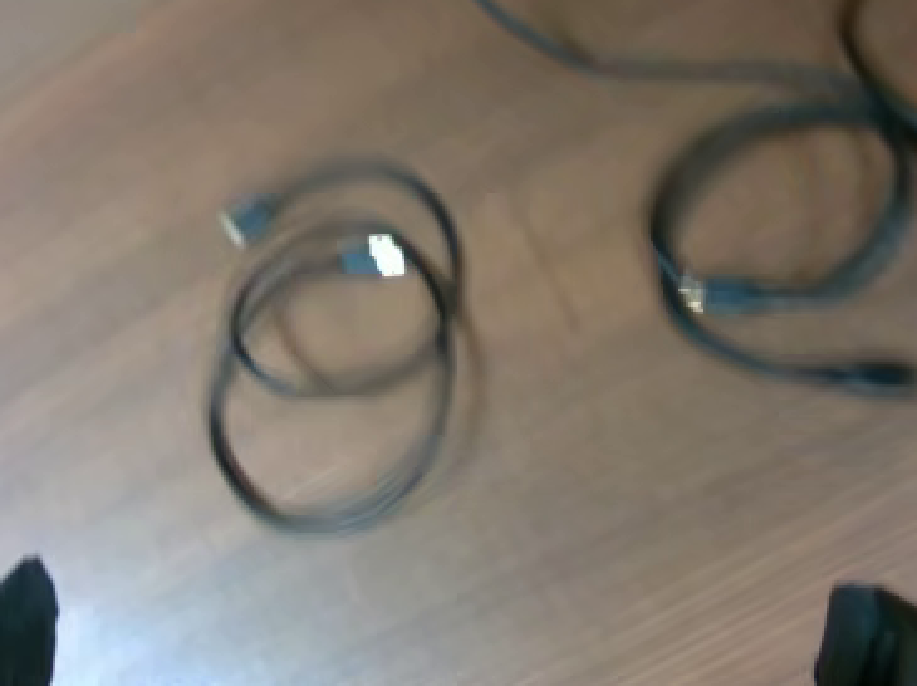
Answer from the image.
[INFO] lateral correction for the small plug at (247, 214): left
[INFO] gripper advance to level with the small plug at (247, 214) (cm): 38
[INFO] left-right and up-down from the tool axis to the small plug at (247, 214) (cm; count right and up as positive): -12, -7
